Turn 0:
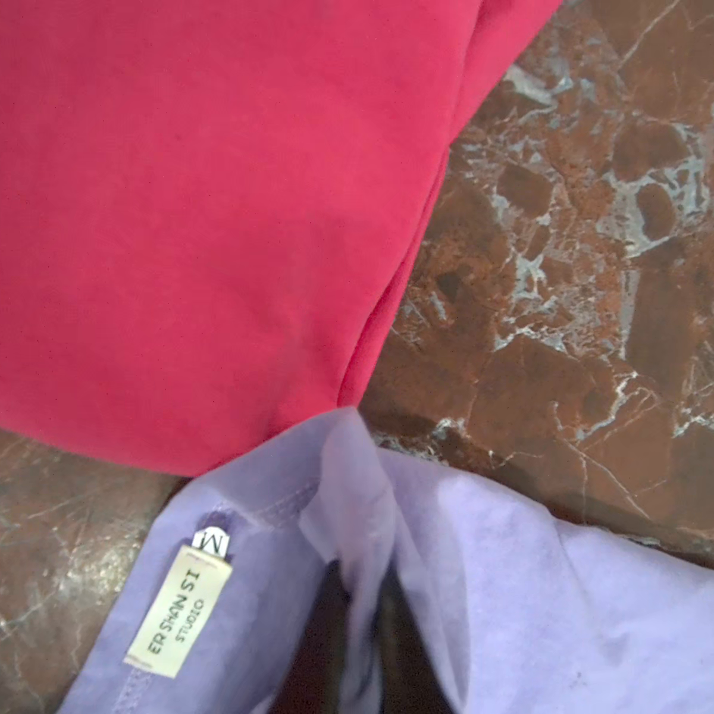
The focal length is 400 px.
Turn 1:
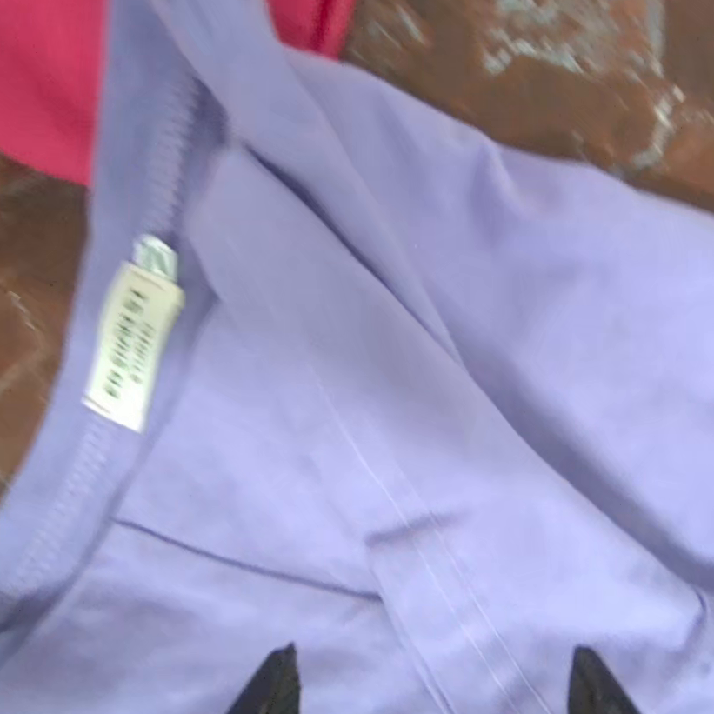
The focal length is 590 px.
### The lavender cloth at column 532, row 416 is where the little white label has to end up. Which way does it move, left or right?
right

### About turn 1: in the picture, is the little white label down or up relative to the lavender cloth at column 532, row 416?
up

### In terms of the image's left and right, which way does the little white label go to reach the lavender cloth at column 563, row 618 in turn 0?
right

